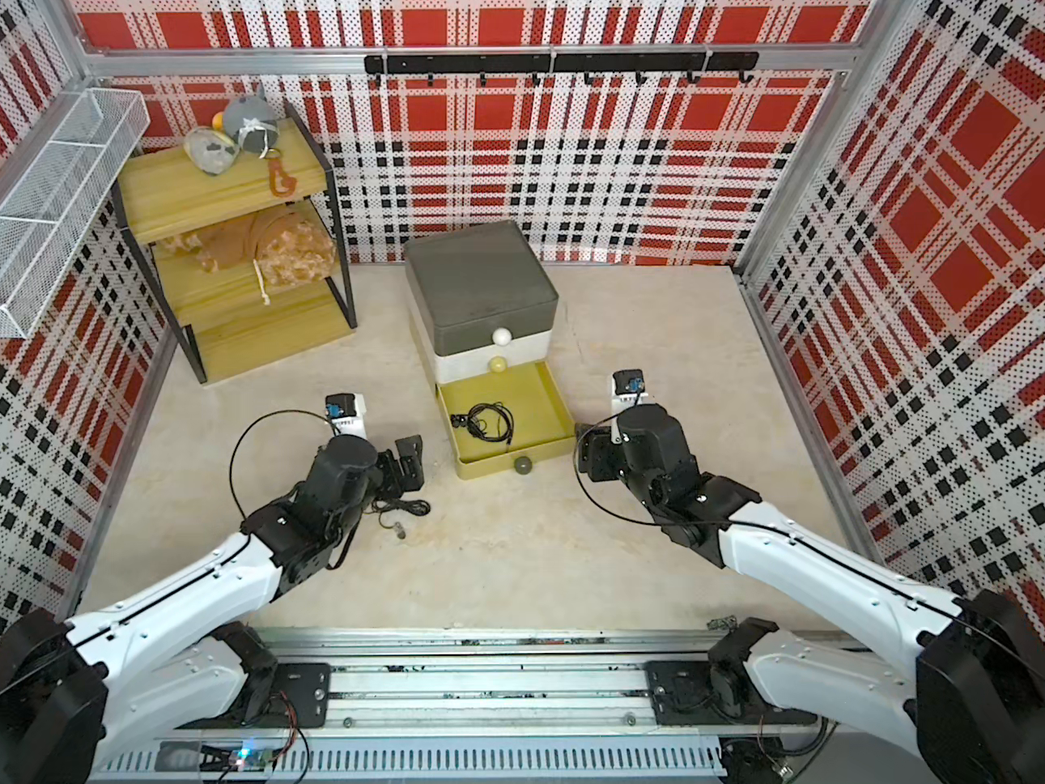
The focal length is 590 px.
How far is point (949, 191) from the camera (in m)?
0.783
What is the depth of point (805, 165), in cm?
104.6
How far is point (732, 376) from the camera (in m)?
1.080
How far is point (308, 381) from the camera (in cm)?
107.7
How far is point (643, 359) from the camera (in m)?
1.090
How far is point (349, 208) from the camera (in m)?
1.190
